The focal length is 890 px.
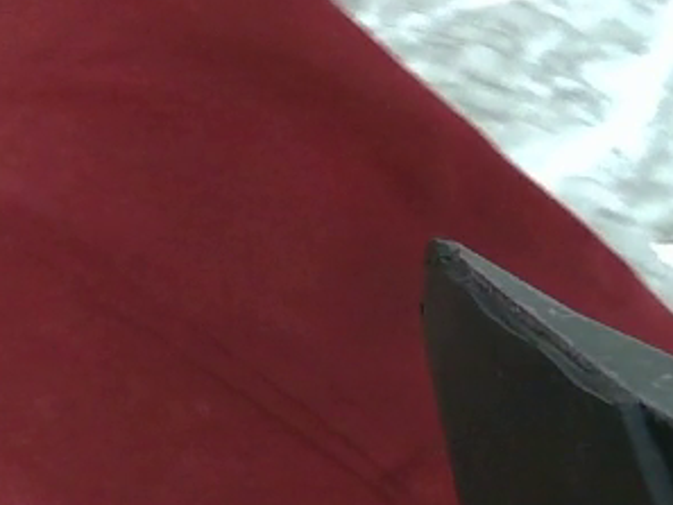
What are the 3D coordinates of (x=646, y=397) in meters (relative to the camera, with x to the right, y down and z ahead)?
(0.028, 0.013, 0.089)

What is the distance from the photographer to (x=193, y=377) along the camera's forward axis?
259 millimetres

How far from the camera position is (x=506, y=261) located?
0.273 m

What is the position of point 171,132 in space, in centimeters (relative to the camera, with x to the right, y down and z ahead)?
(-4.5, -3.3, 23.7)

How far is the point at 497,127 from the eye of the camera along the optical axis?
0.264m

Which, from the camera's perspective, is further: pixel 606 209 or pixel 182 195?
pixel 606 209

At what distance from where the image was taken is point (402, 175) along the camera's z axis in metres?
0.258

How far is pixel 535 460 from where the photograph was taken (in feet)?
0.348

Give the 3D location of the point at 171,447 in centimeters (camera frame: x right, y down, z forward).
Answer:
(-4.9, 5.7, 26.2)

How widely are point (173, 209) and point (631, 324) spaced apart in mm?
143

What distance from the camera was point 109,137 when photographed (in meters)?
0.233

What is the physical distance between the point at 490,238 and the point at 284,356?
0.069 m

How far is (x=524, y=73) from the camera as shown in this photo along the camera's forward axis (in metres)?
0.263

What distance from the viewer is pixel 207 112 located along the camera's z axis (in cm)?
23.8

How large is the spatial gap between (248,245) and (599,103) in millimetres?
111

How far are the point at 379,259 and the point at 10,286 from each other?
0.105 m

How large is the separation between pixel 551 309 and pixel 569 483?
0.025 meters

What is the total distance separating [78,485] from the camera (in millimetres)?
258

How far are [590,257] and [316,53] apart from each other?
104mm

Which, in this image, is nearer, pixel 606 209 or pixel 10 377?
pixel 10 377

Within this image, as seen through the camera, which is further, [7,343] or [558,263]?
[558,263]
